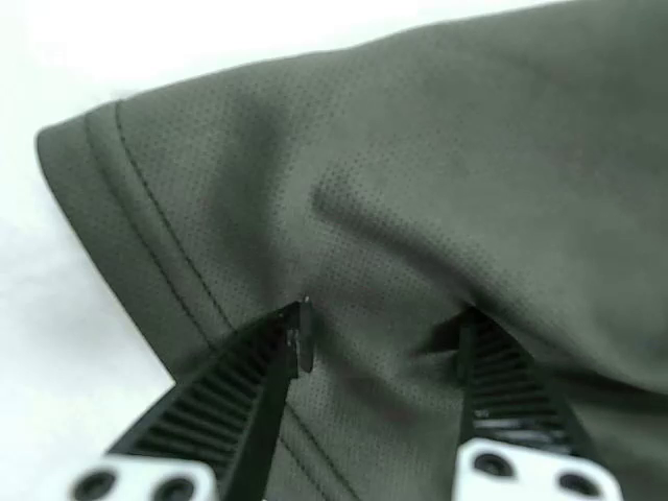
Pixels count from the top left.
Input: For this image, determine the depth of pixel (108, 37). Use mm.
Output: Depth: 105 mm.
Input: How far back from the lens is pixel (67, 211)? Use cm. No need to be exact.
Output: Estimated at 12 cm.
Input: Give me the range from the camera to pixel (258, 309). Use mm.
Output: About 124 mm.
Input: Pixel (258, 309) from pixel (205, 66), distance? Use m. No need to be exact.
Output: Around 0.06 m.
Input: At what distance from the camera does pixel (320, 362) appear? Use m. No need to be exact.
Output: It's about 0.13 m away.
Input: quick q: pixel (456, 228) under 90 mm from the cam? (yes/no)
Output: No
